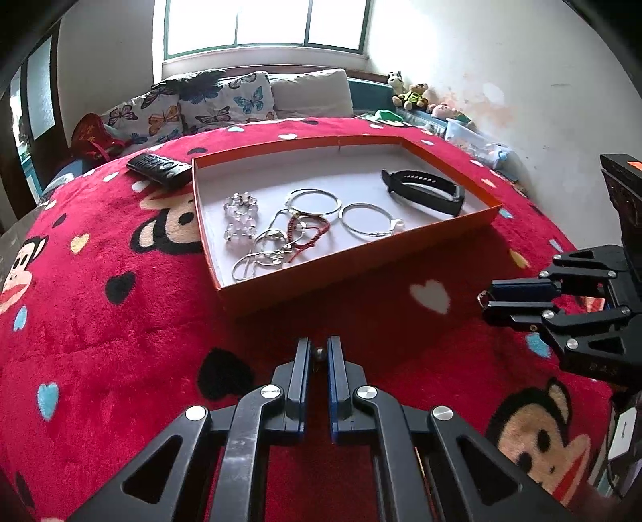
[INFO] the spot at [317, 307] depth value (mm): 152
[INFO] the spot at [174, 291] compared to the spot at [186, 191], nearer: spot at [174, 291]
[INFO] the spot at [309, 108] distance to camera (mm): 1405
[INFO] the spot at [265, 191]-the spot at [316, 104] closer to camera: spot at [265, 191]
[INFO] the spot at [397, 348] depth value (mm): 138
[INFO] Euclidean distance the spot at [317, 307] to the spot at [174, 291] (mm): 101
